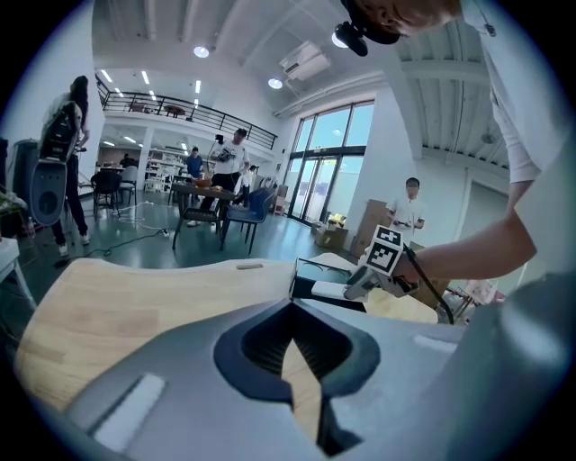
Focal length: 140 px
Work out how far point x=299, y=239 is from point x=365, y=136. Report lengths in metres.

3.28 m.

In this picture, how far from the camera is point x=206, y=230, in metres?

1.84 m.

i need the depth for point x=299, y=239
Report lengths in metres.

2.84 m.

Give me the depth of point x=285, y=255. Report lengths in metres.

1.86 m.

